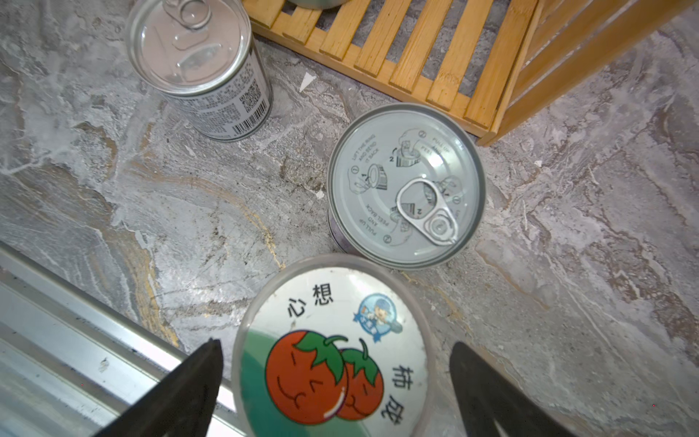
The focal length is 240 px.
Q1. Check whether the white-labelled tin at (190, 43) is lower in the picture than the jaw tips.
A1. no

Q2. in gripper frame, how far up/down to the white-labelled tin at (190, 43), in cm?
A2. up by 10.9

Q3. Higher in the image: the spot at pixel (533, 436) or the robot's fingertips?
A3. the robot's fingertips

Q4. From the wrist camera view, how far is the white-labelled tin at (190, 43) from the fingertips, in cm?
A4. 18.3

